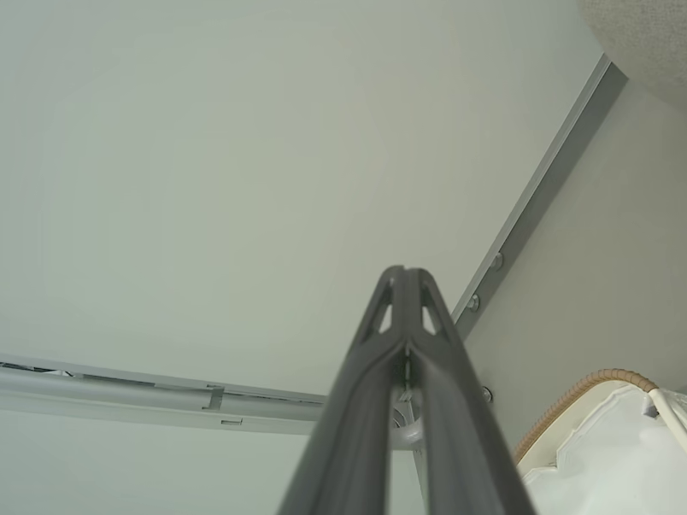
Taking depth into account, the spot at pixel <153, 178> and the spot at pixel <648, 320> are 28.2 in apart.
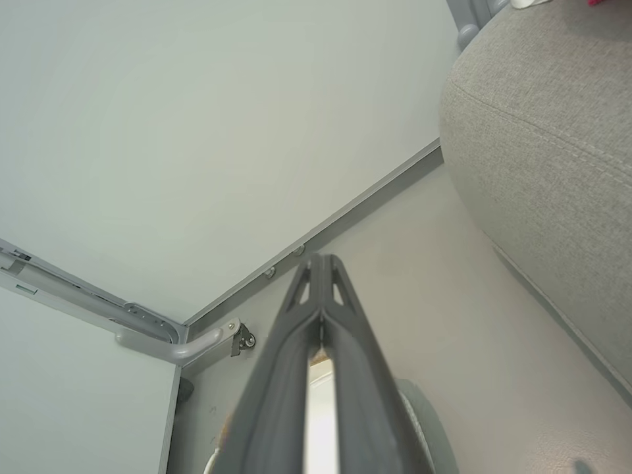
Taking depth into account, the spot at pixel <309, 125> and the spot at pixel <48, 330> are 25.9 in apart.
